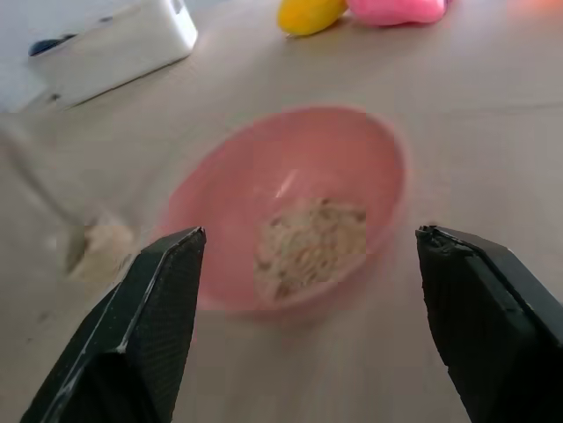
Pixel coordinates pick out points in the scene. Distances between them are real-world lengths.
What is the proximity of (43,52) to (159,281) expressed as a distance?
57.1cm

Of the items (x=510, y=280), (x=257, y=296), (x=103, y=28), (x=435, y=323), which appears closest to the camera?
(x=510, y=280)

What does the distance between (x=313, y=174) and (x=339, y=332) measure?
0.324 ft

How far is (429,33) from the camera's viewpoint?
29.6cm

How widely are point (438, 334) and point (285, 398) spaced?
85mm

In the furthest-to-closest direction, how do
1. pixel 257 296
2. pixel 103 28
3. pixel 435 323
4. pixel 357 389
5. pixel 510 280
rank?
1. pixel 103 28
2. pixel 257 296
3. pixel 357 389
4. pixel 435 323
5. pixel 510 280

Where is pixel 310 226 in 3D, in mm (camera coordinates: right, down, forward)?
(19, 8, 199)

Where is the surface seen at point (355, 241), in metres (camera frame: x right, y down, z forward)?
(0.039, 0.015, 0.174)

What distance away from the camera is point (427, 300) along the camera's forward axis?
0.301ft

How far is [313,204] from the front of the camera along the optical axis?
20.8 centimetres

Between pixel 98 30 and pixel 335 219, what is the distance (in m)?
0.463

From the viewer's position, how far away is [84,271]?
264 mm

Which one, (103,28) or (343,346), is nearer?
(343,346)

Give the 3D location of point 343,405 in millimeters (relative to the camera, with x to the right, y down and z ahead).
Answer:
(25, 73, 130)

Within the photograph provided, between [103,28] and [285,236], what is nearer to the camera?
[285,236]

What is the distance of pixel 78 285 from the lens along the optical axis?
0.843 feet

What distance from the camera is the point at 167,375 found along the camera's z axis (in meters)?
0.068

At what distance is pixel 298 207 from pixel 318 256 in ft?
0.133

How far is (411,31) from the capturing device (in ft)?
1.018

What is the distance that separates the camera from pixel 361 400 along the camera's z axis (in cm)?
12.7

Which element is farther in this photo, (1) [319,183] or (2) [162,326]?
(1) [319,183]

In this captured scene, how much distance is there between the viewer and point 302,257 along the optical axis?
0.187 metres
